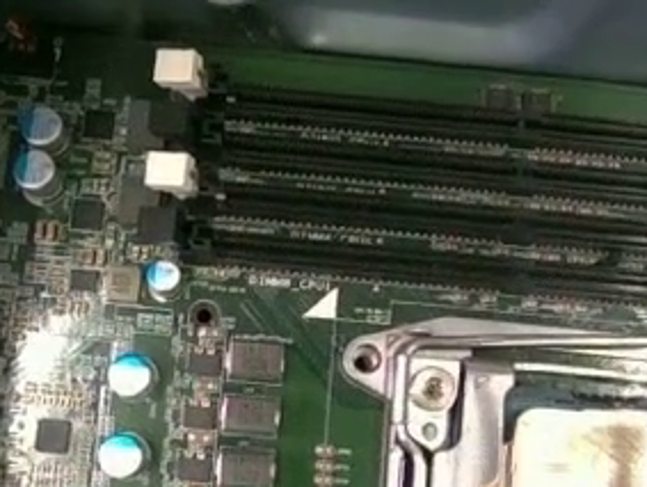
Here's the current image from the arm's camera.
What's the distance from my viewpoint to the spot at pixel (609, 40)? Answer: Approx. 18.2cm
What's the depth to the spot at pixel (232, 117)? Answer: Approx. 18.2cm
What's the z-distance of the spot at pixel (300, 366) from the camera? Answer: Approx. 17.6cm
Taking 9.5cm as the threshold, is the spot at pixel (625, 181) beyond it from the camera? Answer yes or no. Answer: Yes
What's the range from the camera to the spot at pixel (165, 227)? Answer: Approx. 16.1cm
